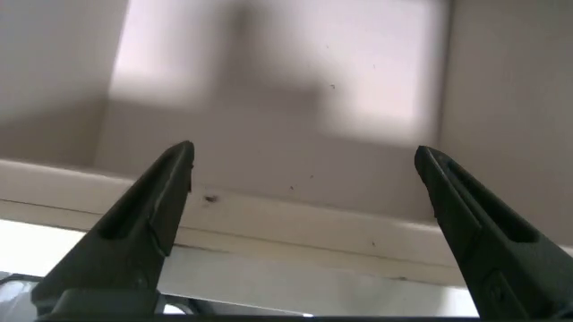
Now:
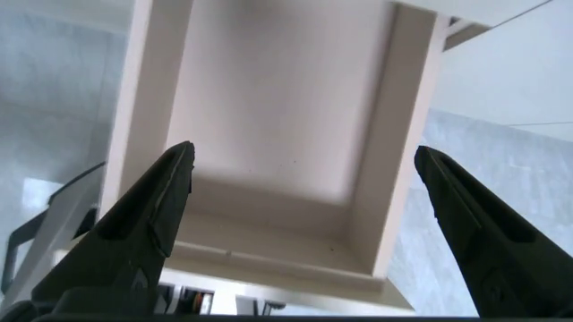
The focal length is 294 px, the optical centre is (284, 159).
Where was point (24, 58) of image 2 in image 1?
out of view
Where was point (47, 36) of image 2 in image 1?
out of view
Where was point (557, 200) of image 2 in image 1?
out of view
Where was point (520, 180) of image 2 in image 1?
out of view
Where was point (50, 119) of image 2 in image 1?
out of view
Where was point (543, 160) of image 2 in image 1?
out of view
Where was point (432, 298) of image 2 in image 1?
out of view
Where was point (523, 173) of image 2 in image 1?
out of view
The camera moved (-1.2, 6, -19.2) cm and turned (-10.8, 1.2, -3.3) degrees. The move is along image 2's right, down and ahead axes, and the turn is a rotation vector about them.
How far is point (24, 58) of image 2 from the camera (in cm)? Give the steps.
Same point in image 1: out of view, so can't triangulate
Estimated depth ≈ 77.1 cm
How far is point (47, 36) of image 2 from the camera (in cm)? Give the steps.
Same point in image 1: out of view, so can't triangulate
Estimated depth ≈ 76.9 cm
